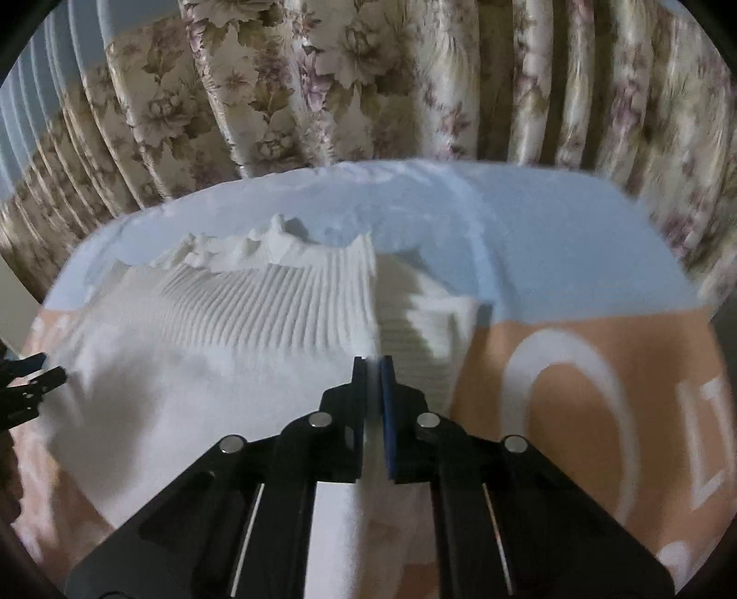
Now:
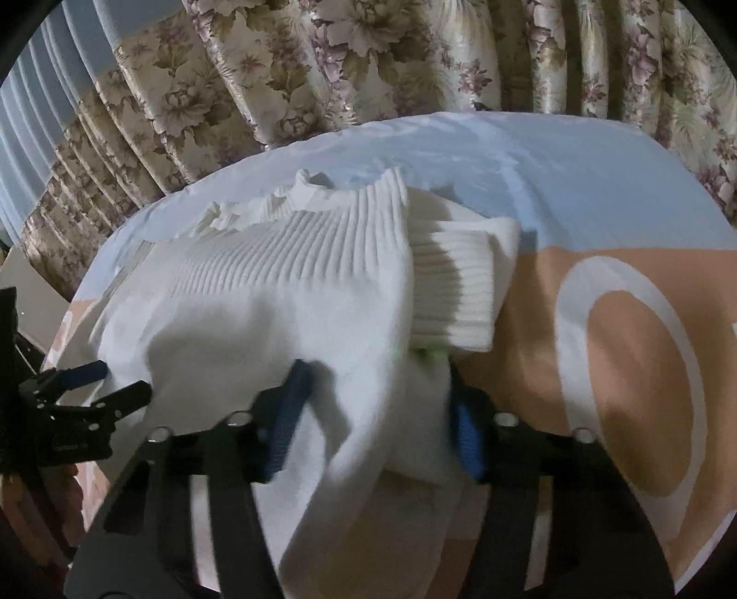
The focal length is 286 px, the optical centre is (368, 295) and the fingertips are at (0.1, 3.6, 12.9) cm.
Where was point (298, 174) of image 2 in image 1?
[274, 220]
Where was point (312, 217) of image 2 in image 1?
[287, 274]
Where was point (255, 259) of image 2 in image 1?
[232, 314]
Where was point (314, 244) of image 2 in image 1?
[290, 308]
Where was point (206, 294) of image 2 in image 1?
[188, 344]
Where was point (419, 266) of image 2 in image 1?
[386, 342]
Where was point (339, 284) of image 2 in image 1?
[315, 356]
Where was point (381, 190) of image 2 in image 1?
[352, 258]
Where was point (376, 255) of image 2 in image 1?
[347, 329]
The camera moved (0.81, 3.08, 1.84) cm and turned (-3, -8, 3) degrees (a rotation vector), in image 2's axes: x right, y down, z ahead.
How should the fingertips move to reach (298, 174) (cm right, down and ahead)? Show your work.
Same point in image 1: (274, 220)
Lens distortion: too large to triangulate
Depth by eye: about 24.2 cm
Right of the camera: about -6.4 cm
Down from the camera: about -11.2 cm
From the fingertips = (right, down, depth) - fingertips = (-6.4, -11.2, 24.2) - (0.1, 3.6, 12.9) = (-6.5, -14.8, 11.3) cm
Between the fingers? no
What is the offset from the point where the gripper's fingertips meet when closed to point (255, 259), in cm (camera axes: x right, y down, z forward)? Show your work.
Same point in image 1: (232, 314)
Lens distortion: too large to triangulate
Depth by eye: about 16.3 cm
Right of the camera: about -6.9 cm
Down from the camera: about -2.2 cm
From the fingertips = (right, down, depth) - fingertips = (-6.9, -2.2, 16.3) - (0.1, 3.6, 12.9) = (-7.0, -5.8, 3.4) cm
Between the fingers? no
